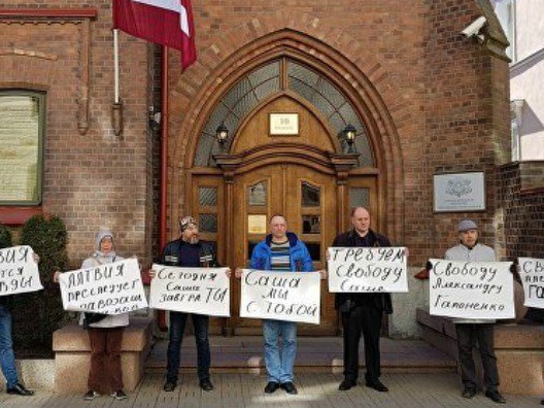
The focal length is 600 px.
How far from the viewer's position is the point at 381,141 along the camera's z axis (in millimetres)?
9384

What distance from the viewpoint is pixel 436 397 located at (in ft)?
20.7

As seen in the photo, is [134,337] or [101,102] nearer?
[134,337]

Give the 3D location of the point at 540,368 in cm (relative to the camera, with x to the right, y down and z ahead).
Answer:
(282, 174, 654)

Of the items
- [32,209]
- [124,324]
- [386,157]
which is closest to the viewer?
[124,324]

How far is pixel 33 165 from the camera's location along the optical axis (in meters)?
8.16

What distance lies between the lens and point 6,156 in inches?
321

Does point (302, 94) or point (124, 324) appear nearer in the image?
point (124, 324)

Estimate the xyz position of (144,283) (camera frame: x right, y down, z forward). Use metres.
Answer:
(-1.68, 1.05, 7.80)

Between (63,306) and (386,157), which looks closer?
(63,306)

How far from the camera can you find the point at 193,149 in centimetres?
919

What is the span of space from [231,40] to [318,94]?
5.26ft

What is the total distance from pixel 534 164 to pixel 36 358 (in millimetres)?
6562

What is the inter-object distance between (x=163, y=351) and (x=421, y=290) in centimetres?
391

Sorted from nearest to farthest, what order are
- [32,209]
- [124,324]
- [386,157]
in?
[124,324], [32,209], [386,157]

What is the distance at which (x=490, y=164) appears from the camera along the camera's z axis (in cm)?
888

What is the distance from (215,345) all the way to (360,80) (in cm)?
454

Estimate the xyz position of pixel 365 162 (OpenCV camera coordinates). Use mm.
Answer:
(1443, -651, 9521)

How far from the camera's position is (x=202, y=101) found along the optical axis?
30.0 feet

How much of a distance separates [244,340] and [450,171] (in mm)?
3925

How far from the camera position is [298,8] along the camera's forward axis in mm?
9304

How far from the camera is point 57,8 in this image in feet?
26.2

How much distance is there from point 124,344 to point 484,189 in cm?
557
